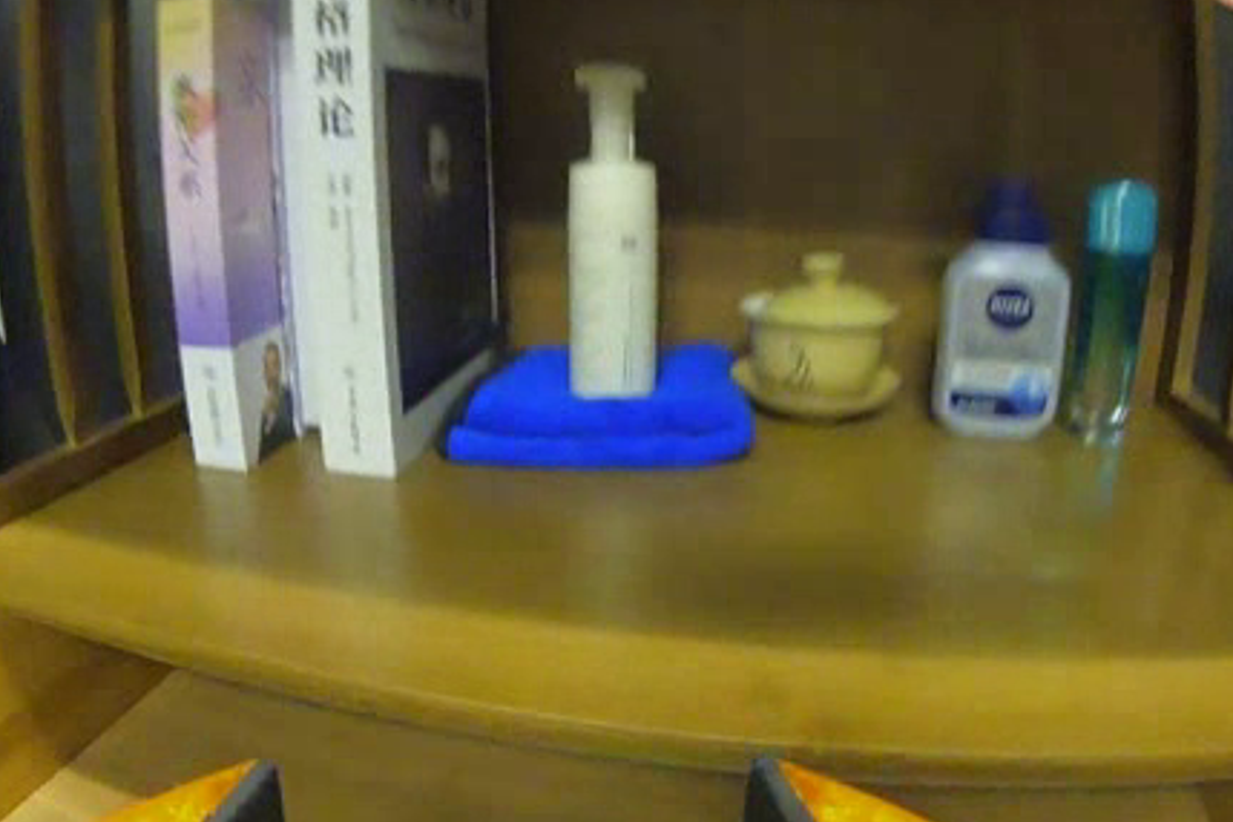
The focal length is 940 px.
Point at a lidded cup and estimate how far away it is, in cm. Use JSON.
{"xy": [817, 340], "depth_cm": 43.8}
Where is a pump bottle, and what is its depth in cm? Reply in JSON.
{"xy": [610, 228], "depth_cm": 44.7}
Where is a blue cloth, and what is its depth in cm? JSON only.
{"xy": [593, 415], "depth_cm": 41.8}
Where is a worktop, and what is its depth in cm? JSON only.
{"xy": [688, 602], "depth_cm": 29.6}
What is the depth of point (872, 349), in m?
0.443
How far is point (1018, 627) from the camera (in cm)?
26.2
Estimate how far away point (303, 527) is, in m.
0.359
